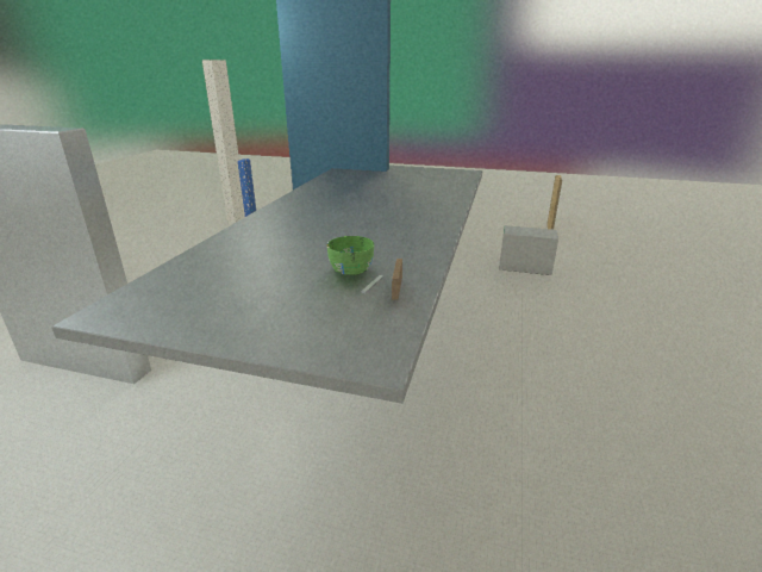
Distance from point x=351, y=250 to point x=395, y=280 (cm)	25.8
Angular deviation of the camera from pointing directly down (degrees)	64
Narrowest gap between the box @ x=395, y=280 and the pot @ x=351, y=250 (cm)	7.2
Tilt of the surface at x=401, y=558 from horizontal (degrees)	0
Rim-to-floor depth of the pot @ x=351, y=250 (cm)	6.3
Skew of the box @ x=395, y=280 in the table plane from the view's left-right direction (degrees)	83
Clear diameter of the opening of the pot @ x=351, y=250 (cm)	11.6
